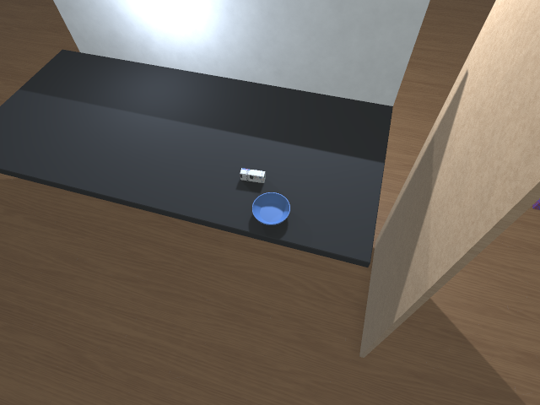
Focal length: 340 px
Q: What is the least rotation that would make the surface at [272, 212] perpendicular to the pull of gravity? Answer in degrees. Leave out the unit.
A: 0
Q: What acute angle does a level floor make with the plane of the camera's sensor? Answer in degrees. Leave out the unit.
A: 34
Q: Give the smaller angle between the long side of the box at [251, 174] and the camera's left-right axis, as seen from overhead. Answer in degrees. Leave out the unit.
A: 11
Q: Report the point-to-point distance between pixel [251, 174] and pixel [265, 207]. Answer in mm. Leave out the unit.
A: 106
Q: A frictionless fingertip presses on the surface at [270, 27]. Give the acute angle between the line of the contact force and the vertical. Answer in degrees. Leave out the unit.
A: 90
